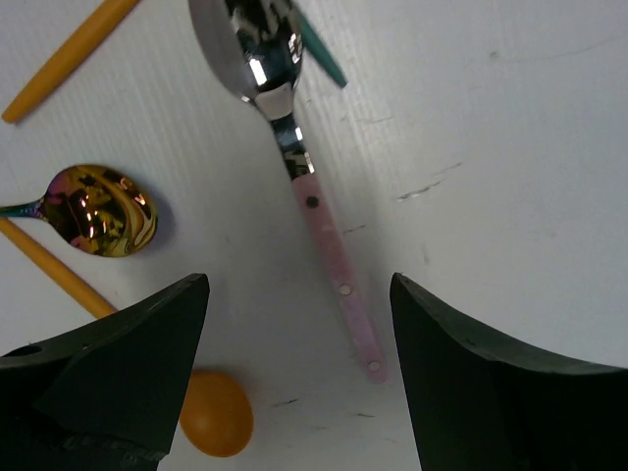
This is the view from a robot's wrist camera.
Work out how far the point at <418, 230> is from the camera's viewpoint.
I'd say 19.4cm.
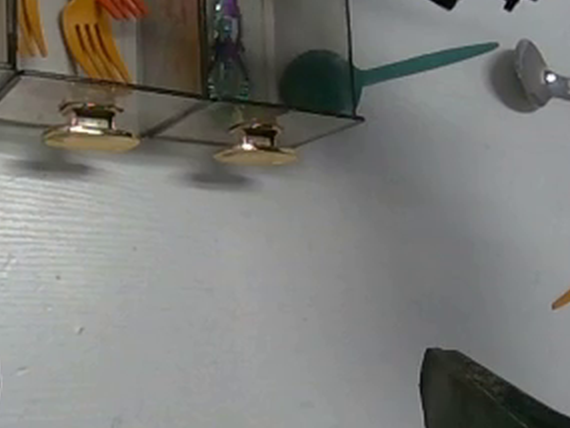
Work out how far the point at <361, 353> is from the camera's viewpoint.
I'd say 42.6cm.
